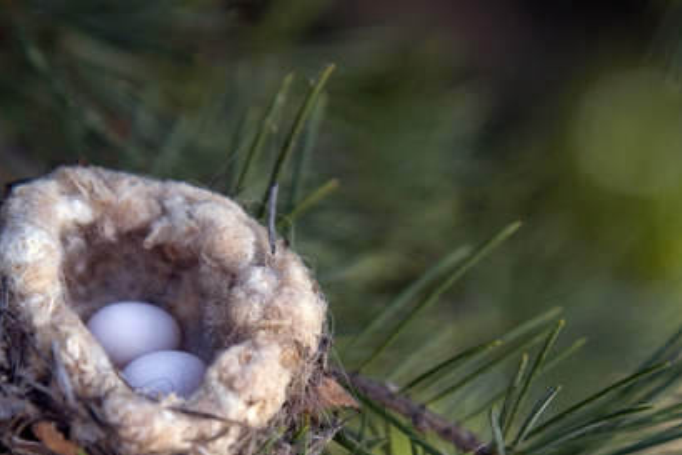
How far back from the lens is the twig at (419, 414)? In metres, please. No need to be exact. Return JSON.
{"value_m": 0.14}
Tell me the distance from the camera to the white egg at (134, 330). In metres, please. No need to be exact. Return JSON.
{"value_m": 0.16}
